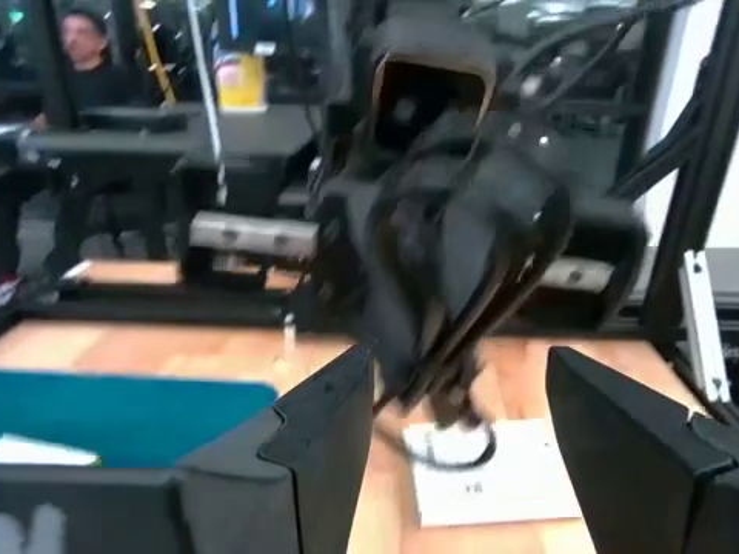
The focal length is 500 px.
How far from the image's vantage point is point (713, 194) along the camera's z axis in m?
0.470

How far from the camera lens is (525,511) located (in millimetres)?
330

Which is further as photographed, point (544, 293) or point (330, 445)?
point (544, 293)

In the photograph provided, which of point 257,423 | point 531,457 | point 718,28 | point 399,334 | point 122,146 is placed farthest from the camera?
point 122,146

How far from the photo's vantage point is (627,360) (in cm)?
51.4

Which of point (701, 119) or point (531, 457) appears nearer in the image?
point (531, 457)

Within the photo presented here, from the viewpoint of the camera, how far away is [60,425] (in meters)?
0.388

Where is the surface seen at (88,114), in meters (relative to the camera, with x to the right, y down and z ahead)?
(-0.507, -0.294, 0.933)

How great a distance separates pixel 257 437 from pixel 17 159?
2.130 meters

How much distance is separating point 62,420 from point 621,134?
3580mm

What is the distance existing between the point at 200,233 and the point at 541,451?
30.3 cm

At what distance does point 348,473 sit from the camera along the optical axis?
0.083 meters

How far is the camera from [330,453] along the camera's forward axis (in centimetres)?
7.1

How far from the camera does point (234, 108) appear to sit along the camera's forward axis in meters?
1.164

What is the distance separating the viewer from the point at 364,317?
0.567ft

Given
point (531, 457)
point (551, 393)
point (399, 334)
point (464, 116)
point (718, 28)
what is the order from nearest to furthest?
point (551, 393) → point (399, 334) → point (464, 116) → point (531, 457) → point (718, 28)

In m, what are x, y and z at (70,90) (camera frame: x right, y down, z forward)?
(-0.519, -0.325, 0.897)

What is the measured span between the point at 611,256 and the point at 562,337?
0.389m

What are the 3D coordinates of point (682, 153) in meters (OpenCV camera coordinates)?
(0.302, -0.120, 0.460)

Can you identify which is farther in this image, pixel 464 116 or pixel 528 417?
pixel 528 417

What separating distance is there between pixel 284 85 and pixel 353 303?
1.152 metres

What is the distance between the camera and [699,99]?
0.442m

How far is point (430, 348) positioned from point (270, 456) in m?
0.072
